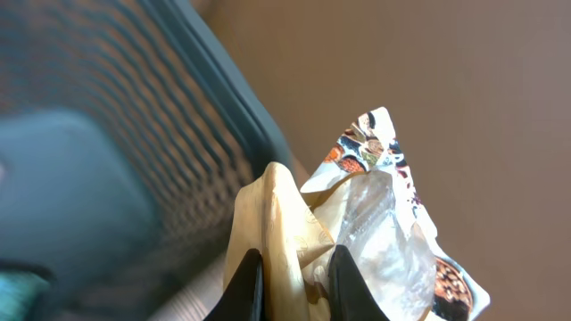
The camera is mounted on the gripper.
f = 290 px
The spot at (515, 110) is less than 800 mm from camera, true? yes
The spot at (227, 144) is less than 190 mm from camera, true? no
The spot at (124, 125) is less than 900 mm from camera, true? yes
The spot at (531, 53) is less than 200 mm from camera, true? no
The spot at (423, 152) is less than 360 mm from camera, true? no
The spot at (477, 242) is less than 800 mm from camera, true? yes
